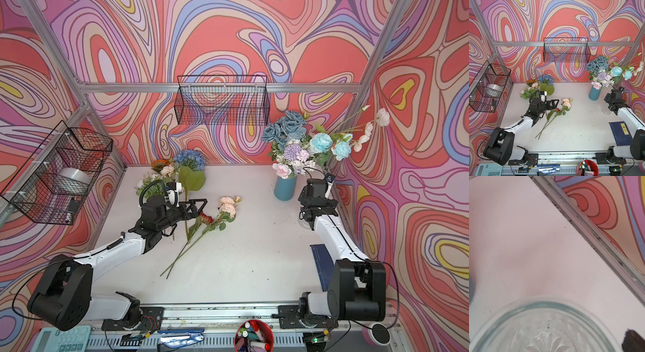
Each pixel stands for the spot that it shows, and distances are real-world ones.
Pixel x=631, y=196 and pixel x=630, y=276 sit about 150 millimetres from each other.
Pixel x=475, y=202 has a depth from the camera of 345 millimetres.
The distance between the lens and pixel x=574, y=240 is 319 millimetres.
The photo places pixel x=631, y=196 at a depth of 262 millimetres.
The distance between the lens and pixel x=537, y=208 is 344 millimetres.
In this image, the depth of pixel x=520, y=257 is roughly 301 millimetres.
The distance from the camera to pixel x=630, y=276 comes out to 350 millimetres.
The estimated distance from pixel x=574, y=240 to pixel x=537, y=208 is 101 millimetres.
